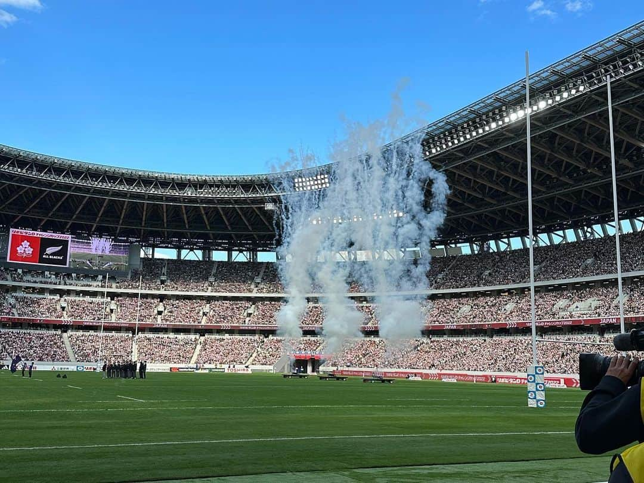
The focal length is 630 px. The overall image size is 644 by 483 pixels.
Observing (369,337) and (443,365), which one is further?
(369,337)

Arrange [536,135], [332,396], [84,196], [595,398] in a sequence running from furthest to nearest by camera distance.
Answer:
[84,196] > [536,135] > [332,396] > [595,398]

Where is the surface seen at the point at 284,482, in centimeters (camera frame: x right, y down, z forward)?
(-52, 334, 875)

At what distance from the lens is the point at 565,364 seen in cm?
5250

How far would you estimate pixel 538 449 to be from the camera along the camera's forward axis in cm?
1287

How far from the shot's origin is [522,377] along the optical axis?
167 ft

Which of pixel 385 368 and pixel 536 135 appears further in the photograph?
pixel 385 368

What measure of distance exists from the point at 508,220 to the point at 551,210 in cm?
735

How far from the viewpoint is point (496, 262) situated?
7556cm

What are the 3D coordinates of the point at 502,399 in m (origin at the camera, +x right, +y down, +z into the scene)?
(8.57, 7.50, 30.08)

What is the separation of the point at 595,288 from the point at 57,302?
6144 centimetres

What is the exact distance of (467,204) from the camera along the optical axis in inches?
2500

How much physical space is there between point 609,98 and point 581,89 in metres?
9.07

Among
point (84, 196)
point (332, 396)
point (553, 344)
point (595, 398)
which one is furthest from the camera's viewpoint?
point (84, 196)

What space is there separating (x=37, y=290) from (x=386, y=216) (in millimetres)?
46589

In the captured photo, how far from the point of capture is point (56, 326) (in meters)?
76.5

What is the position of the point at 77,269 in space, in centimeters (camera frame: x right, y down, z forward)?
(-3071, 355, 7938)

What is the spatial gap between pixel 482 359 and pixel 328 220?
2057 cm

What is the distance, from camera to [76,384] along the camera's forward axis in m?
35.3

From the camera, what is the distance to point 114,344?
75750mm

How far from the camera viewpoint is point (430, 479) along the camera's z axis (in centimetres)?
911

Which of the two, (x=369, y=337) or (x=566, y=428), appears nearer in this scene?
(x=566, y=428)

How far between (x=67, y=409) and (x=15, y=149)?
44945mm
